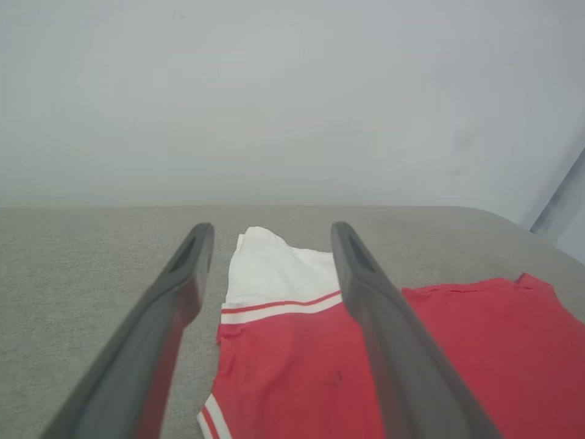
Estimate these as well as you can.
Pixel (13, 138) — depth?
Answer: roughly 47.5 cm
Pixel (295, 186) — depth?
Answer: roughly 70.1 cm
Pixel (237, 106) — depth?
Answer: roughly 56.3 cm
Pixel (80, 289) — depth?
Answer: roughly 26.5 cm
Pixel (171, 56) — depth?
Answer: roughly 48.5 cm
